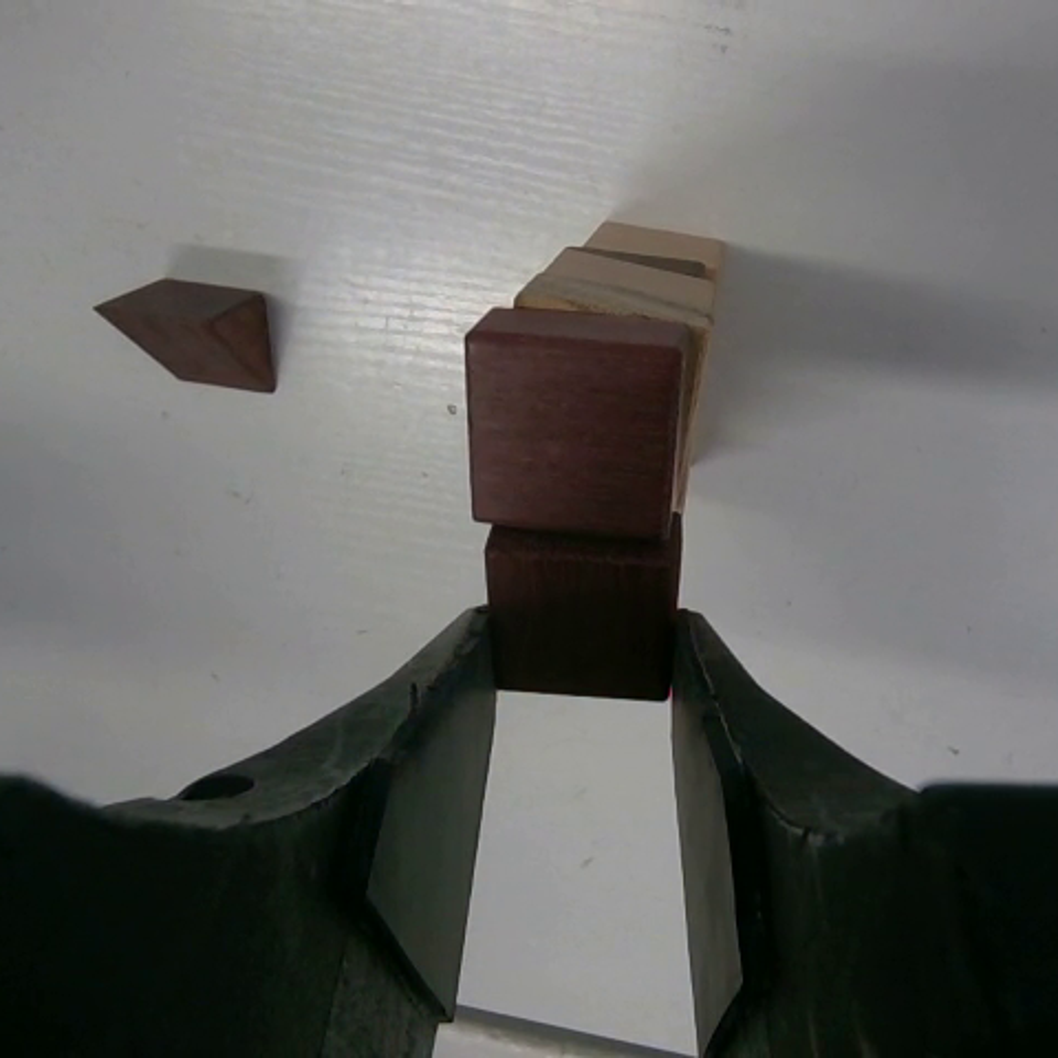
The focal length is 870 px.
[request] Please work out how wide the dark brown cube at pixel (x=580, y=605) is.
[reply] 29 millimetres
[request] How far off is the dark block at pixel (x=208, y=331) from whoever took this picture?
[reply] 209 millimetres
